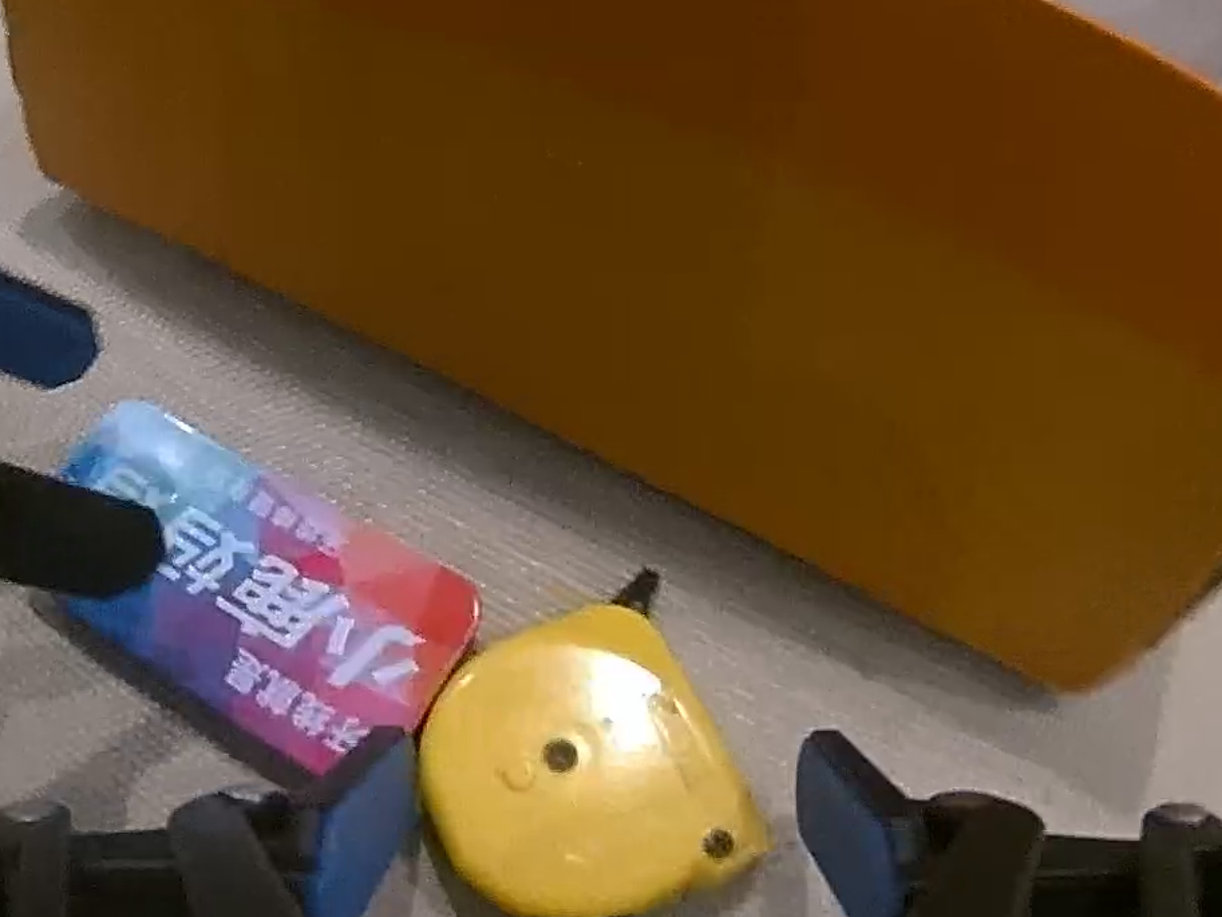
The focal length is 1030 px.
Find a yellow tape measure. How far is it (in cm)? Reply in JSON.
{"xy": [584, 790], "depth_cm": 15.6}
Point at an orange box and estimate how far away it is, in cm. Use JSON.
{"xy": [837, 149], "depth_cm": 13.9}
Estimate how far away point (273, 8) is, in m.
0.17
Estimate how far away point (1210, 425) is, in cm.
13.8
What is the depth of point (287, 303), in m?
0.24
